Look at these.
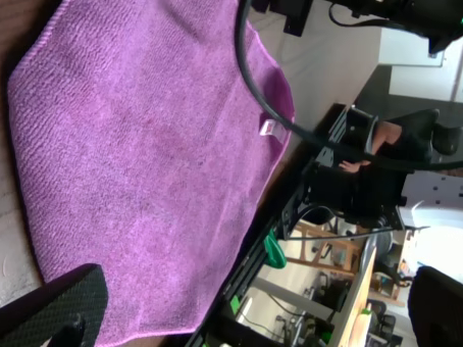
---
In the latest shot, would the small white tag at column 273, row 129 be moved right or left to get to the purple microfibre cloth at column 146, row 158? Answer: left
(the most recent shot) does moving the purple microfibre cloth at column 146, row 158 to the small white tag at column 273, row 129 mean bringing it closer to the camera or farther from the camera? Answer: farther
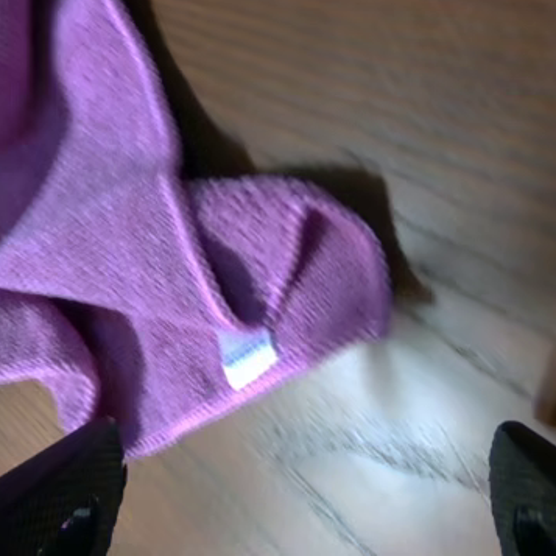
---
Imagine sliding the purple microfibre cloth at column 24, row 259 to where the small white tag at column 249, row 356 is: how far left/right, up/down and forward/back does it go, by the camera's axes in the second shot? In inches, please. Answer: right by 2.7 inches, then down by 1.0 inches, then back by 0.6 inches
